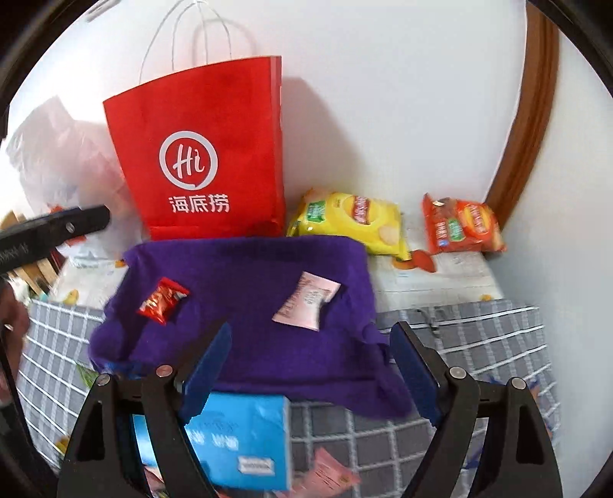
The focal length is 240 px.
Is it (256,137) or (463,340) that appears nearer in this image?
(256,137)

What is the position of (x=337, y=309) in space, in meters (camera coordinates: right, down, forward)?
(0.031, 0.059, 0.274)

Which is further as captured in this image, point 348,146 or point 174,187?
point 348,146

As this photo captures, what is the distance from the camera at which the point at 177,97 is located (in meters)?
0.182

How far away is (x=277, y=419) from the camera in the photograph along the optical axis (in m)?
0.154

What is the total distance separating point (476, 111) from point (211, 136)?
44.2 cm

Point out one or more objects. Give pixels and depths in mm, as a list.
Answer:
- yellow chip bag (353,222): 353 mm
- blue box (245,441): 137 mm
- pink packet (307,305): 270 mm
- purple cloth (249,337): 255 mm
- red paper bag (199,153): 240 mm
- small red snack packet (163,301): 254 mm

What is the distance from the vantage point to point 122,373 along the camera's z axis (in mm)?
184

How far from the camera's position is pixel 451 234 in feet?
1.197

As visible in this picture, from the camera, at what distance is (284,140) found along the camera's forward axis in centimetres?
34.1

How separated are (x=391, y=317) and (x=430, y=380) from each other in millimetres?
222

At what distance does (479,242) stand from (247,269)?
41.3cm

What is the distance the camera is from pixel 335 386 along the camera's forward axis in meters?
0.193

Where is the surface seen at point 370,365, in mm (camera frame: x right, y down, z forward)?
(58, 102, 208)

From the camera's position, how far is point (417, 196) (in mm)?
428

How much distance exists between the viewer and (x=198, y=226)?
0.321 m

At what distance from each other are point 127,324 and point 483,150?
674 millimetres

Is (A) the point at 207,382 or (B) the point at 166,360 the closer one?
(A) the point at 207,382
